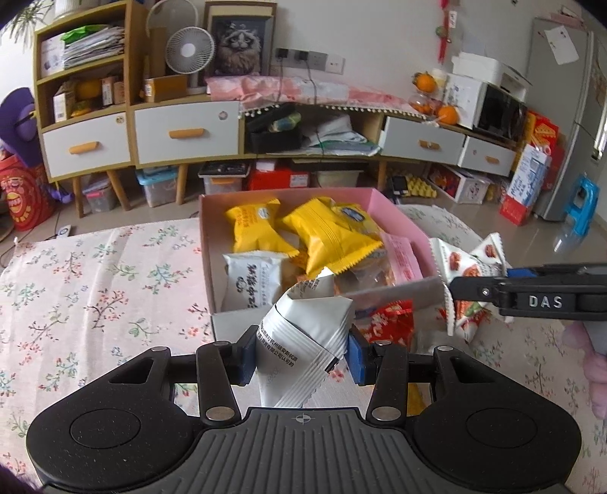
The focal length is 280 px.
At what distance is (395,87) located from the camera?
1.160 meters

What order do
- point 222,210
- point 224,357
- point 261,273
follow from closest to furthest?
point 224,357 → point 261,273 → point 222,210

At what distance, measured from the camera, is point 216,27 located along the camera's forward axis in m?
0.788

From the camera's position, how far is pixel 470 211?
1.329 m

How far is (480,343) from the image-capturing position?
253 millimetres

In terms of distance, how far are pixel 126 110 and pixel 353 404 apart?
3.306ft

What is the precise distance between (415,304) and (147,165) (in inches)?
38.12

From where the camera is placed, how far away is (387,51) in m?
1.037

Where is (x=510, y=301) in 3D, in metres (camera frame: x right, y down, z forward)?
(0.124, 0.023, 0.137)

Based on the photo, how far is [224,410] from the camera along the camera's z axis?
61mm

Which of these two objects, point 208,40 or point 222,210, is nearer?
point 222,210

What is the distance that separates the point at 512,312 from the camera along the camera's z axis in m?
0.135

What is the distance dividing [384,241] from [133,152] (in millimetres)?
914

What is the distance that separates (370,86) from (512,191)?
39.02 inches

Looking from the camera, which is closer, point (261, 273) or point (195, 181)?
point (261, 273)

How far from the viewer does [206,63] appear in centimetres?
78.5

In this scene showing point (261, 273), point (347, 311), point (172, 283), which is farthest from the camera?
point (172, 283)

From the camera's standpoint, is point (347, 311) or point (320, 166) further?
point (320, 166)

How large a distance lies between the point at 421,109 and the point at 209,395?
1473mm

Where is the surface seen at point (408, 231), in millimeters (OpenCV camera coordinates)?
(134, -40, 349)

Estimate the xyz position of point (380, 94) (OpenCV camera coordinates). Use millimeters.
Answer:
(316, -698, 999)

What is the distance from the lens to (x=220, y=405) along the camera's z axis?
0.208 feet

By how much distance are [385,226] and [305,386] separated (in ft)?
1.016
